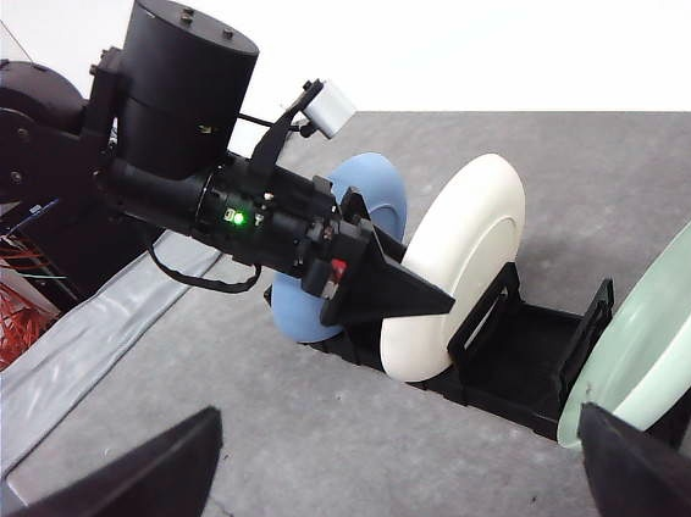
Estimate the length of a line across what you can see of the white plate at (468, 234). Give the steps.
Real span ≈ 18.4 cm
Edges: (386, 372), (513, 168)
Apparent span = sqrt((513 - 386)^2 + (372 - 168)^2) = 240 px
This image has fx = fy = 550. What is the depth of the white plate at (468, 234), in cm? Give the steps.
Depth = focal length * real span / apparent span = 550 * 18.4 / 240 = 42.2 cm
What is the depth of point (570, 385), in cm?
43.4
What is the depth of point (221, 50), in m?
0.277
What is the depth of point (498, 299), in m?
0.499
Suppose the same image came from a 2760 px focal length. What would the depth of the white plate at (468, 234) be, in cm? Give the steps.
Depth = focal length * real span / apparent span = 2760 * 18.4 / 240 = 211.6 cm
